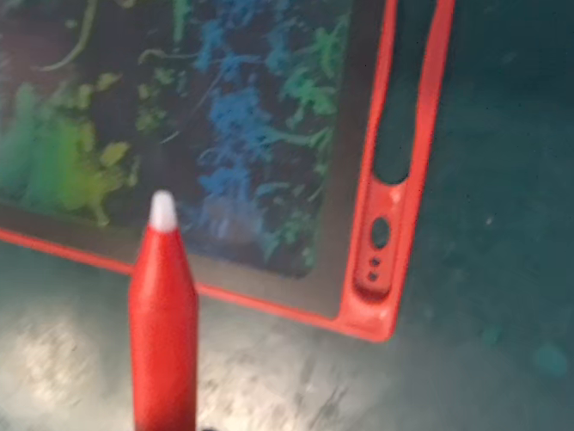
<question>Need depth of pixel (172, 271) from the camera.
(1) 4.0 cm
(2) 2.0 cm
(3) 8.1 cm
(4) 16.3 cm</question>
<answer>3</answer>
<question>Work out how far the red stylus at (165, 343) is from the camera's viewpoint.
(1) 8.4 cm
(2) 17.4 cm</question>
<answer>1</answer>
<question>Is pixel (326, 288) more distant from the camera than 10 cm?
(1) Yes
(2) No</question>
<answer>1</answer>
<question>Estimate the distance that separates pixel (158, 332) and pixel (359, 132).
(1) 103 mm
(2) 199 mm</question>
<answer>1</answer>
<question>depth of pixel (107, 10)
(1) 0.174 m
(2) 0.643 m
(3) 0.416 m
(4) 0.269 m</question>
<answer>1</answer>
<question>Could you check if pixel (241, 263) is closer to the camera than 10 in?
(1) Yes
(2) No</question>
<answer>1</answer>
